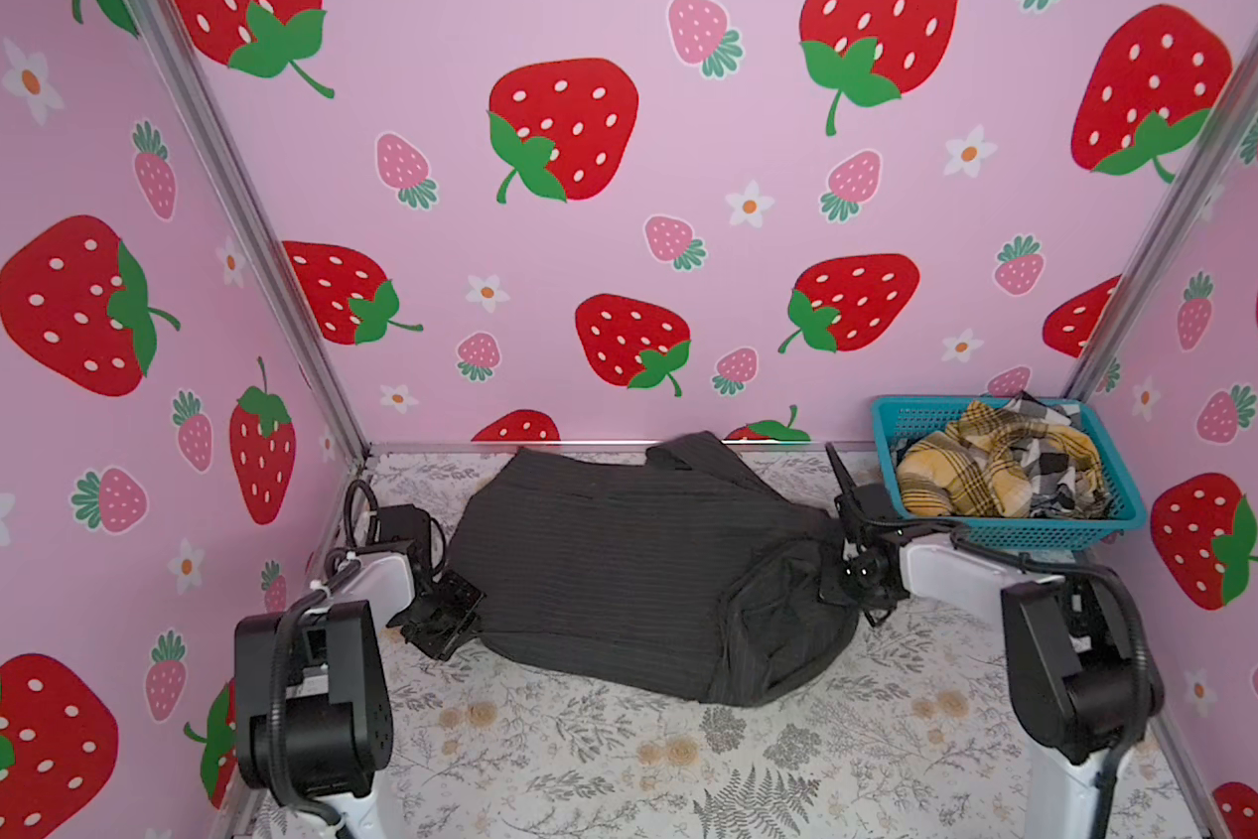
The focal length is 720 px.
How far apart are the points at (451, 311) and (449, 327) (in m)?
0.03
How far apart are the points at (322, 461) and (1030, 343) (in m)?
1.14
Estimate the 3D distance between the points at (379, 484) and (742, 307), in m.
0.65
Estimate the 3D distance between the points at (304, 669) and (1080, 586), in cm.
62.3
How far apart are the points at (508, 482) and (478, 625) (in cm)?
34.3
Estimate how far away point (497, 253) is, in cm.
99.9
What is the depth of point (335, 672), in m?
0.52
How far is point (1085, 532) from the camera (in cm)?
103.9
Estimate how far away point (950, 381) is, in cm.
116.8
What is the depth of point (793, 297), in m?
1.06
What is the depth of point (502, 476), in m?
1.20
